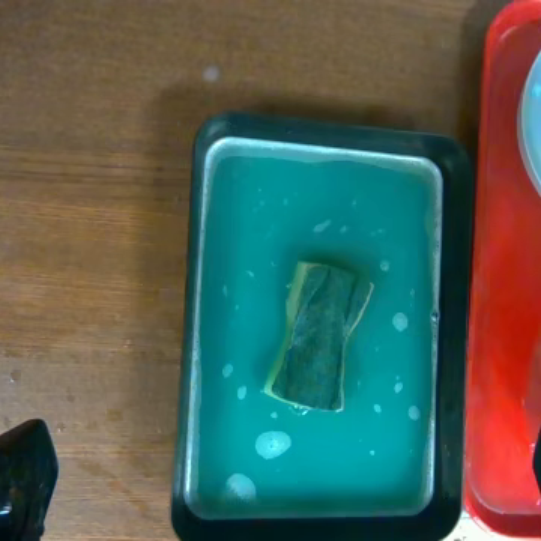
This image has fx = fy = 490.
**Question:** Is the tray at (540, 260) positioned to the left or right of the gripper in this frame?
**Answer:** Right

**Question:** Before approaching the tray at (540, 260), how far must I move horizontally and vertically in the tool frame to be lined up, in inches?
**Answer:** 7.4 in to the right; 3.4 in down

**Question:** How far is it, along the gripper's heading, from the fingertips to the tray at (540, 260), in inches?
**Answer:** 10.8 in

